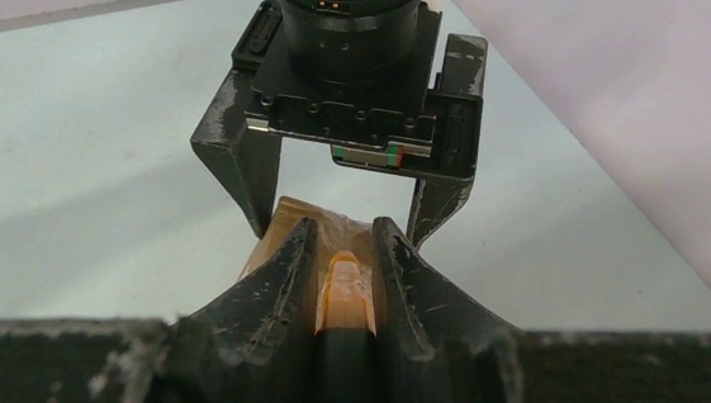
At what distance from the camera does pixel (589, 148) appear in cm?
65.4 centimeters
Compared with pixel (146, 36), is pixel (598, 118) closer to the camera?
no
What distance separates pixel (352, 61) from the camera in cm?
21.3 centimeters
Can you measure pixel (146, 36) to pixel (388, 255) in cm?
50.9 centimeters
Depth to pixel (686, 13), please. Give it in cm.
51.6 centimeters
Range to pixel (564, 105) in cm?
66.0 centimeters
So how far away from us is pixel (388, 255) in this picture in cm?
11.1 centimeters
